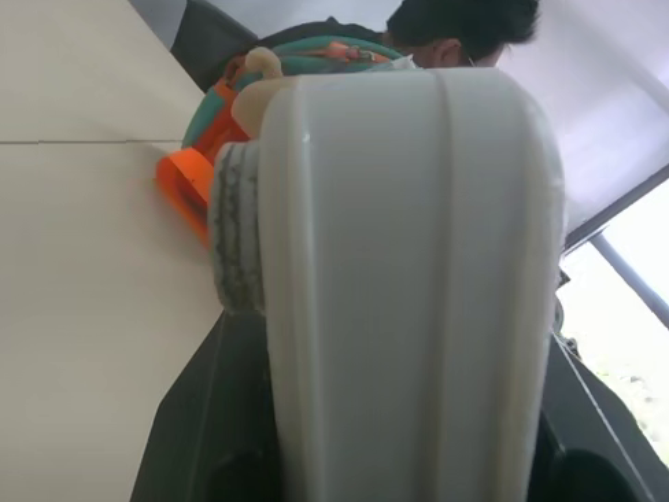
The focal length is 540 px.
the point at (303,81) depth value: 6.2 cm
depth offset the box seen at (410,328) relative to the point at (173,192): -36.3 cm
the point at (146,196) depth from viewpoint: 39.9 cm
